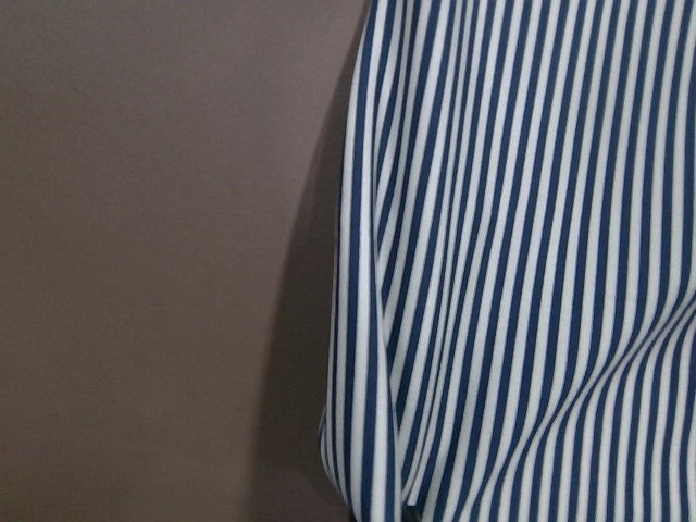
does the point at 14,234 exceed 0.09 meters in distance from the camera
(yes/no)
Yes.

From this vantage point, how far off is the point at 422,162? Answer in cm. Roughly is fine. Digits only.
17

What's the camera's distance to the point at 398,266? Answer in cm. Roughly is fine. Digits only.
17

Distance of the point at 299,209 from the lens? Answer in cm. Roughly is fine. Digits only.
18

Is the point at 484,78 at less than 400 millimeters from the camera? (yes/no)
Yes.

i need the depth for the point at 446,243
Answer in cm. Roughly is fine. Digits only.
17

